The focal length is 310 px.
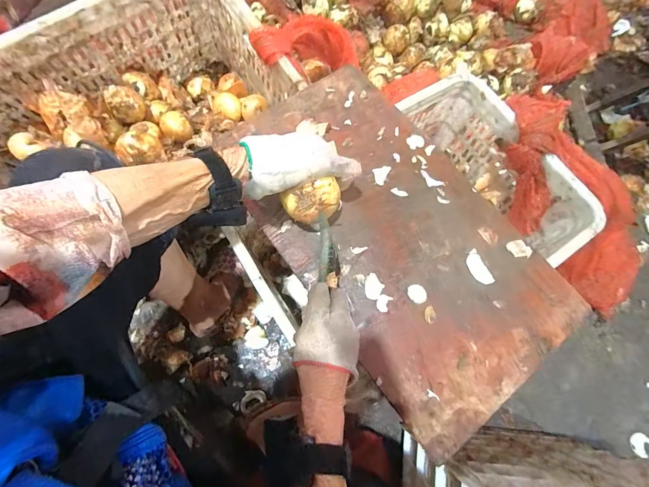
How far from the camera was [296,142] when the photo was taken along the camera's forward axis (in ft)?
1.248

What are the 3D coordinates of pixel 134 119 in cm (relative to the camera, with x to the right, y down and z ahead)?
(-37.4, -24.5, 61.2)

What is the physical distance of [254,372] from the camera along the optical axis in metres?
0.667

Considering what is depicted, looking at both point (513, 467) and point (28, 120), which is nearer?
point (513, 467)

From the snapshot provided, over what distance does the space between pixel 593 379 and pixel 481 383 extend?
0.518 meters

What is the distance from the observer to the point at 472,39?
93.7cm

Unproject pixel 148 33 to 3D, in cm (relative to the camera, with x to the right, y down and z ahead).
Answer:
(-34.7, -41.2, 61.1)

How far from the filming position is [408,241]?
44.7 centimetres

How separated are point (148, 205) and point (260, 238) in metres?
0.358

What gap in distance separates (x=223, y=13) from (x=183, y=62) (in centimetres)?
17.1

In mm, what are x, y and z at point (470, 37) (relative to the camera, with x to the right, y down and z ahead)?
(444, -624, 941)

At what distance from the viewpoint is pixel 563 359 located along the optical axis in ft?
2.286

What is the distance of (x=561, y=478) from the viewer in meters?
0.378

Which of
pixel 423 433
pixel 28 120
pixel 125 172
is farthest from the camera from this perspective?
pixel 28 120

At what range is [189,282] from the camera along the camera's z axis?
0.528m

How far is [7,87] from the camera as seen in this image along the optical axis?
0.529 meters

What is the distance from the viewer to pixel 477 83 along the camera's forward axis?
1.864 ft

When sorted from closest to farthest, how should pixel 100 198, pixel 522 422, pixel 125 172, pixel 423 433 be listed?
pixel 100 198, pixel 125 172, pixel 423 433, pixel 522 422

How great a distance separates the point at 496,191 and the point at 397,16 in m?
0.593

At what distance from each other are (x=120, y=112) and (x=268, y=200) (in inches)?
14.60

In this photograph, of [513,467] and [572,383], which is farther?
[572,383]

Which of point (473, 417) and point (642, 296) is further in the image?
point (642, 296)

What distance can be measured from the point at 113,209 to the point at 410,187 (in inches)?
14.96
